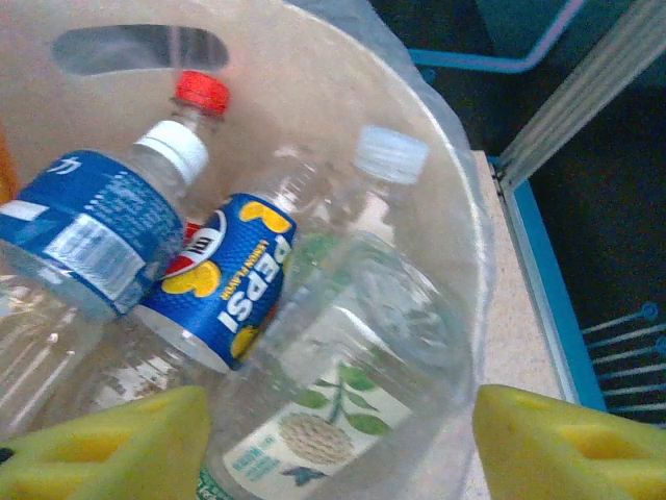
If an object at the centre and the red cap at (x=203, y=92) were listed from right to left, would the red cap at (x=203, y=92) be listed after or before the centre object? -> after
If you ran np.fliplr on the photo, which side would the blue-and-yellow Pepsi-labelled bottle at (x=230, y=282) appear on, left or right? -> right
After applying np.flipud to the image, which would appear higher, the blue-and-yellow Pepsi-labelled bottle at (x=230, y=282) or the pale cap at (x=391, y=155)? -> the blue-and-yellow Pepsi-labelled bottle
If this photo were printed on thin paper and viewed through the back against a light, would the blue-and-yellow Pepsi-labelled bottle at (x=230, y=282) appear to the left or right of the pale cap at (x=391, y=155)? -> right
If the red cap at (x=203, y=92) were turned to face the pale cap at (x=391, y=155), would it be facing to the left or right in the photo? -> right
